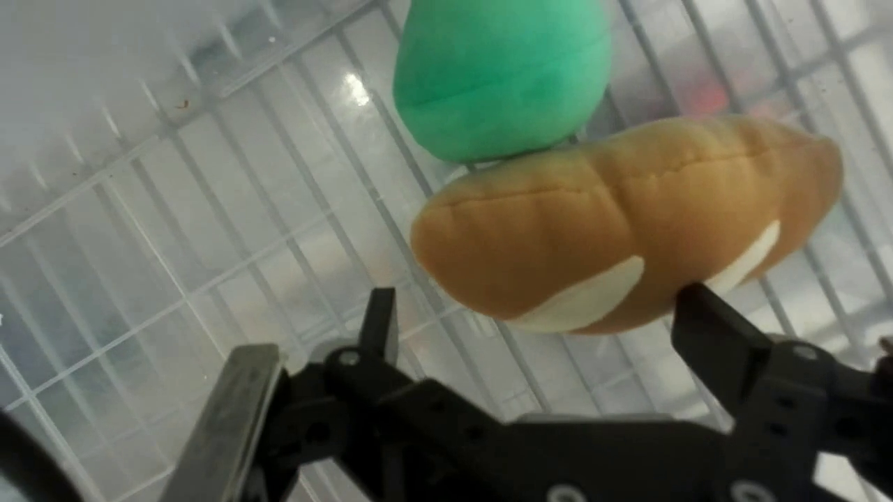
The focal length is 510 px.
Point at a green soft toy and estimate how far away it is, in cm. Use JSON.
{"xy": [502, 77], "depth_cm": 14.3}
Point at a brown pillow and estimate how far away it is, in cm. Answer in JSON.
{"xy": [593, 223], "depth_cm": 13.9}
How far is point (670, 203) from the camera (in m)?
0.137
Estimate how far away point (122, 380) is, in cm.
22.3
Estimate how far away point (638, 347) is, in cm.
20.7
